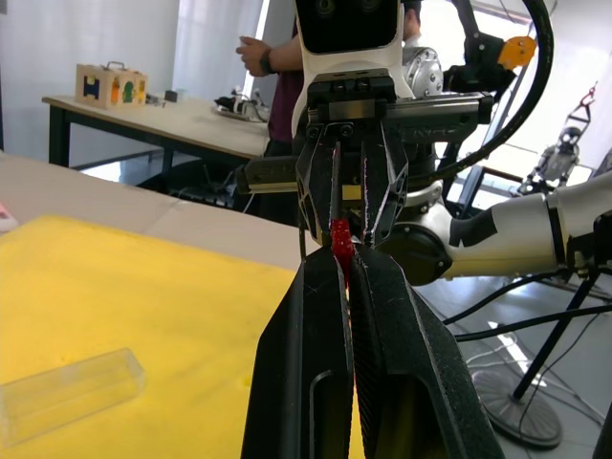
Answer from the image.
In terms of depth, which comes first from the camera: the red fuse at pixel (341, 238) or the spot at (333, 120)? Between the red fuse at pixel (341, 238) and the spot at (333, 120), the one more in the foreground is the red fuse at pixel (341, 238).
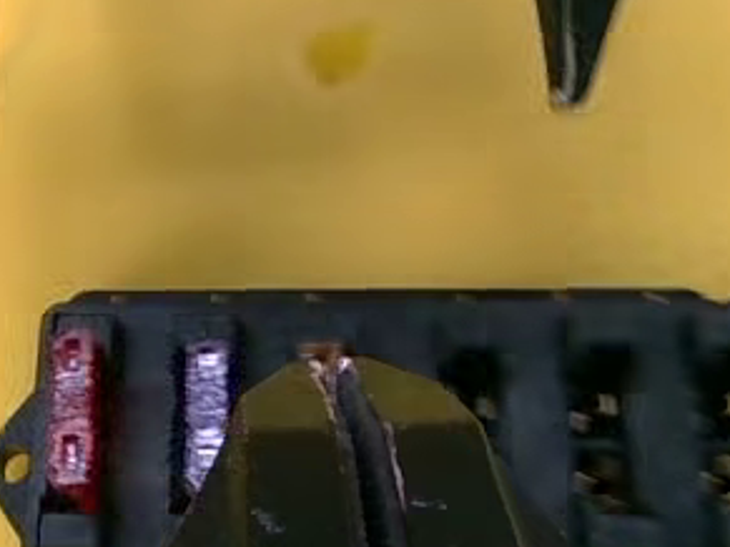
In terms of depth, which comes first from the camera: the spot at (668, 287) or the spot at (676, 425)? Between the spot at (668, 287) and the spot at (676, 425), the one more in the foreground is the spot at (676, 425).
